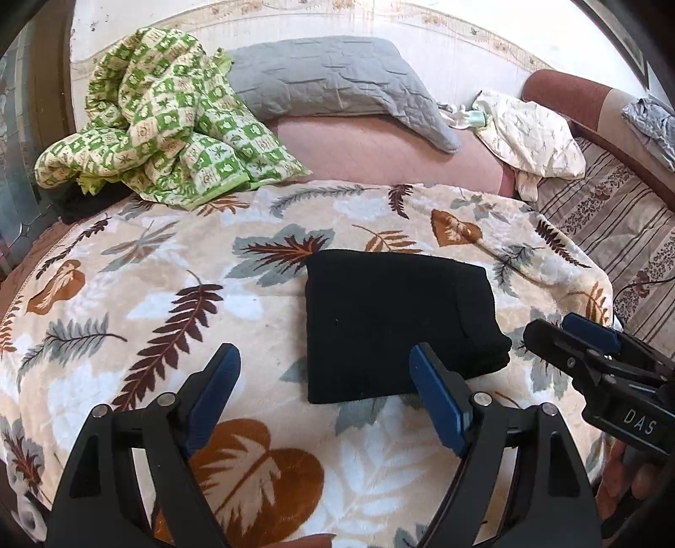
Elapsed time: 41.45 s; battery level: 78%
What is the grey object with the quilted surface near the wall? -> It is a pillow.
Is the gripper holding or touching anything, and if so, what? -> The gripper's jaws are open and don't appear to be holding anything.
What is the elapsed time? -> The elapsed time is 41.45 s.
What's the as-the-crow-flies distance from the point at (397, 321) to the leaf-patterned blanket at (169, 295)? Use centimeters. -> 25.2 centimetres
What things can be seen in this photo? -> There is a leaf-patterned blanket, a folded black cloth, a green and white checked cloth, pillows, some other fabrics, and black and blue gripper parts.
